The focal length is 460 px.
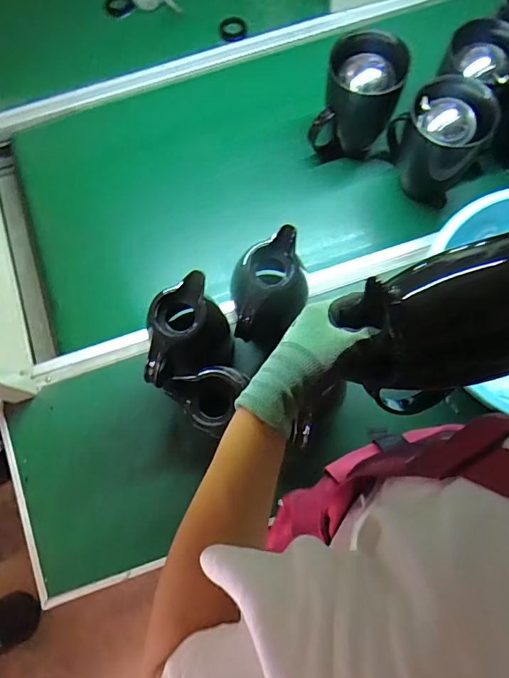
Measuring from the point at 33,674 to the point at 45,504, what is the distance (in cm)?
81.2

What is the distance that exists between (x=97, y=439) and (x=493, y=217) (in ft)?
2.44

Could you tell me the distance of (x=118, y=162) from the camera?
0.97 meters

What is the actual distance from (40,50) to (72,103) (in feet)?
1.30

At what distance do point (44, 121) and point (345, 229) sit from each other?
664 mm

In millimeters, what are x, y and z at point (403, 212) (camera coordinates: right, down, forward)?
(288, -244, 892)

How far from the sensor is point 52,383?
79.9 cm

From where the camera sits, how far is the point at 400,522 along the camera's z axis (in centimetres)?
23.4

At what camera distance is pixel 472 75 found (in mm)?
781

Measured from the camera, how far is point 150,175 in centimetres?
97.4

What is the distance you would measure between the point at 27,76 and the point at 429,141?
114.0cm

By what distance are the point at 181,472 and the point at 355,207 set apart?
58.4 cm

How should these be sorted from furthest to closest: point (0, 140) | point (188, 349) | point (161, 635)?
point (0, 140) → point (188, 349) → point (161, 635)

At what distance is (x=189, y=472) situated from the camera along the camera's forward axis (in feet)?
2.42

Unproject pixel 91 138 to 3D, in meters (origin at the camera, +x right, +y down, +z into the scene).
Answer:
(-0.339, -0.416, 0.960)

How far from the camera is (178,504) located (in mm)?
732

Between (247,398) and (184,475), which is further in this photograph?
(184,475)

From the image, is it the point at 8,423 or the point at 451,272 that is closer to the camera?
the point at 451,272

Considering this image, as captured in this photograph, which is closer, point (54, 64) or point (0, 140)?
point (0, 140)

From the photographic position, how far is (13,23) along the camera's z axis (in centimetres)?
110.9

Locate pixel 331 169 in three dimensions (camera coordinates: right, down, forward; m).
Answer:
(0.153, -0.337, 0.919)

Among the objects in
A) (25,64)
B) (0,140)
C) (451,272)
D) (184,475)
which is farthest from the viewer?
(25,64)

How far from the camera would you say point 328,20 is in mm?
1018
